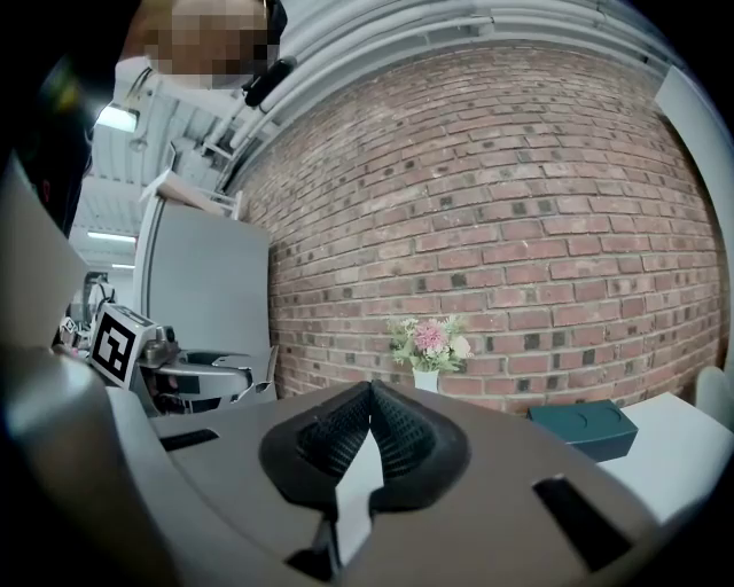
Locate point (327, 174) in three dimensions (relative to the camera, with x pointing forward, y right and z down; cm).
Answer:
(72.0, -20.9, -57.0)

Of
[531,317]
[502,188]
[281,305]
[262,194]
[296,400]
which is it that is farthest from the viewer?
[262,194]

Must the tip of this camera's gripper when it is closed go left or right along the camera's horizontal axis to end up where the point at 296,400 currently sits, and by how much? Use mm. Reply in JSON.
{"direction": "left", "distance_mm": 32}

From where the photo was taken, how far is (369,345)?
57.6 centimetres

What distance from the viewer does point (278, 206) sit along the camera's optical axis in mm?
910

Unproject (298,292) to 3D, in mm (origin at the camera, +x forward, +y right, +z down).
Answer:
(764, -334, -4)

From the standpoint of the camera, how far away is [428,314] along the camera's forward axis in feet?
1.606

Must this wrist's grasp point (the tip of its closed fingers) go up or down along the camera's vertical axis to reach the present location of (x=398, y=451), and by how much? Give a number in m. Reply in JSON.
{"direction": "down", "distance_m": 0.030}

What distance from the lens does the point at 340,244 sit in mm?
655

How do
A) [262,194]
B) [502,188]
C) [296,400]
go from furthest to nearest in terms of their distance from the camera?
[262,194] > [502,188] > [296,400]

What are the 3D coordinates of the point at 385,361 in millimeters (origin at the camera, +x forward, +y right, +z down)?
(545, 49, 224)

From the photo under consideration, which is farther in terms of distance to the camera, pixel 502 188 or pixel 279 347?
pixel 279 347

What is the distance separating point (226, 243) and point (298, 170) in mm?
590

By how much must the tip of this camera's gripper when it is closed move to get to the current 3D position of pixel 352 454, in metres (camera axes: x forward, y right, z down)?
(-0.024, -0.004, 0.045)

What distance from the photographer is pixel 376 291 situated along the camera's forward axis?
572 millimetres

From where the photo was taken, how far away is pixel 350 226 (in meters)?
0.636

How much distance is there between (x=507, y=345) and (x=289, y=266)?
0.920 m

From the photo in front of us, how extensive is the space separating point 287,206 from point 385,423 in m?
1.068

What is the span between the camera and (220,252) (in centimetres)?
59.3

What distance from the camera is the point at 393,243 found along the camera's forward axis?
547 millimetres

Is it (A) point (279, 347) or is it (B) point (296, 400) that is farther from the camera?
(A) point (279, 347)

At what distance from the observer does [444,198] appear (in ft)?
1.551

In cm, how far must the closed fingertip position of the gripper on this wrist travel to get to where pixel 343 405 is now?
2.9

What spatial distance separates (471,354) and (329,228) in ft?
2.243

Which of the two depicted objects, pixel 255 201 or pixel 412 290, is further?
pixel 255 201

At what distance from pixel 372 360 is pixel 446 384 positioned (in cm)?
25.2

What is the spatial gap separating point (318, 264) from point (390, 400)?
69.1 centimetres
